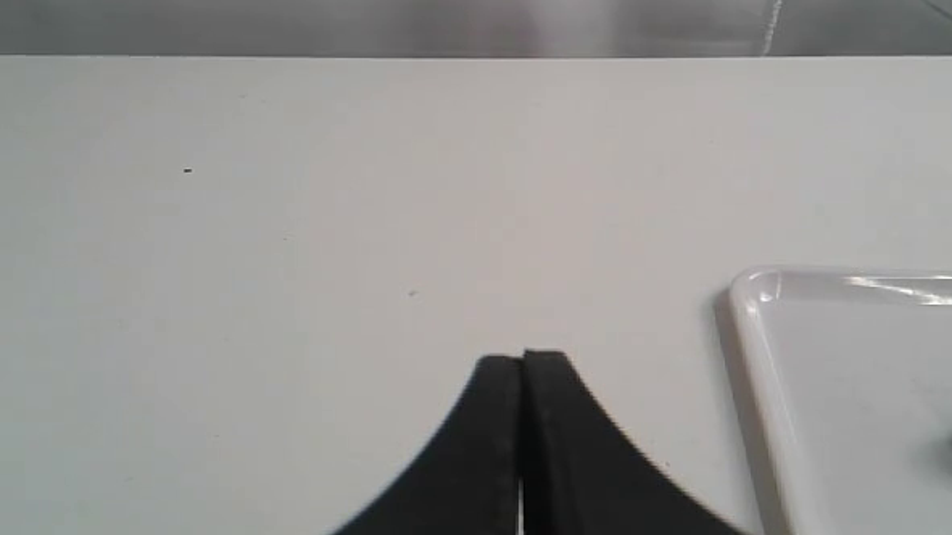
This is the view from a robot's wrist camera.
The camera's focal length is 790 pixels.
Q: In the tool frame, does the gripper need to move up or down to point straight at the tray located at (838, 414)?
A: down
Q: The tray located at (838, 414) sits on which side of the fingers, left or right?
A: right
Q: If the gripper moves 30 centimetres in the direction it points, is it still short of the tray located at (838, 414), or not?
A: no
